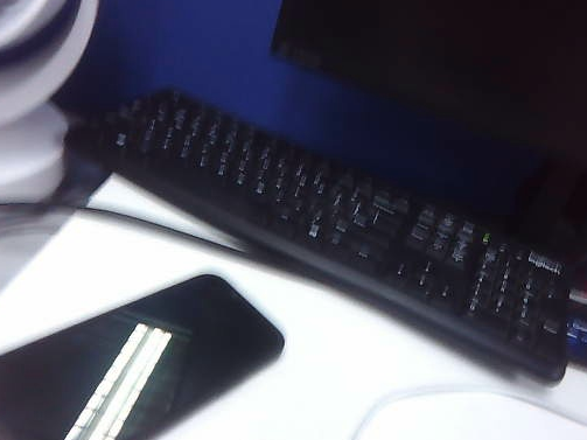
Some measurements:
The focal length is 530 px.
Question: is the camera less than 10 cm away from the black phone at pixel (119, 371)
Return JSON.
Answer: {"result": false}

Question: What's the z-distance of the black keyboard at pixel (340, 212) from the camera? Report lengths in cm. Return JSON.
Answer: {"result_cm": 45.4}

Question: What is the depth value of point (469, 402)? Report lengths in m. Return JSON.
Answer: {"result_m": 0.361}

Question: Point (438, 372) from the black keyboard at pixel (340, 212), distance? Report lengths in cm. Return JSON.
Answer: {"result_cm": 15.5}

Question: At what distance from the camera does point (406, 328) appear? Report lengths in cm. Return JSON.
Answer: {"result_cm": 40.6}

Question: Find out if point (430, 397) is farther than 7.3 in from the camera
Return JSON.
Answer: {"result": true}

